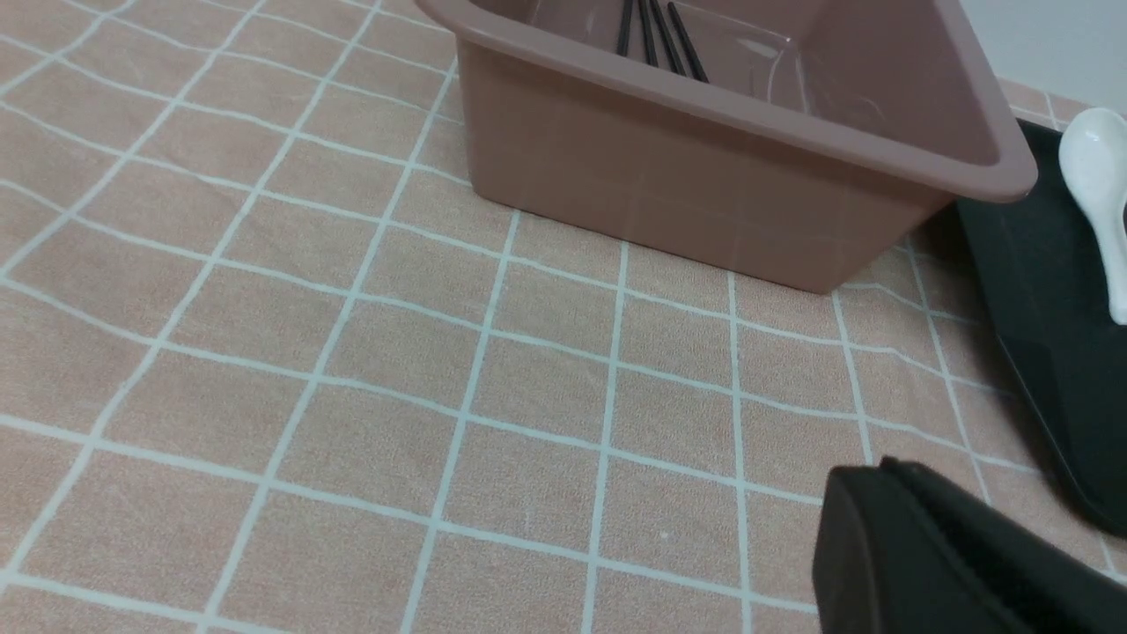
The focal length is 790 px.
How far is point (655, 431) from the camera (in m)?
0.265
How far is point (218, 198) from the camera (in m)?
0.285
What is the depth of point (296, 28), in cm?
36.9
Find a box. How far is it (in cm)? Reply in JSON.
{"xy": [704, 176], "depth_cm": 28.5}
